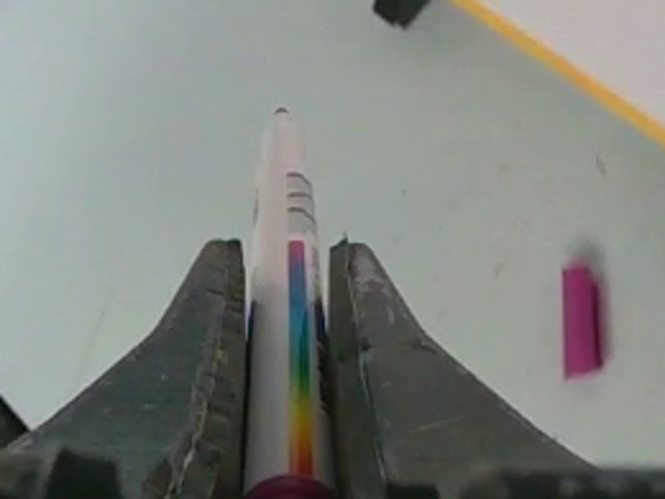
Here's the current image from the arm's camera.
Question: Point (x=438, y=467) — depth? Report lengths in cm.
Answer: 7.9 cm

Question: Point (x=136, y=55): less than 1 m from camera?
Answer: yes

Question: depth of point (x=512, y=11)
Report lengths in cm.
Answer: 41.9 cm

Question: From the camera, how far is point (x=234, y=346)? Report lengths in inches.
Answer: 4.3 in

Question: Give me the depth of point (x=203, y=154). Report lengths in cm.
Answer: 49.1 cm

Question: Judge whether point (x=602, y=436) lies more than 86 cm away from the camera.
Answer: no

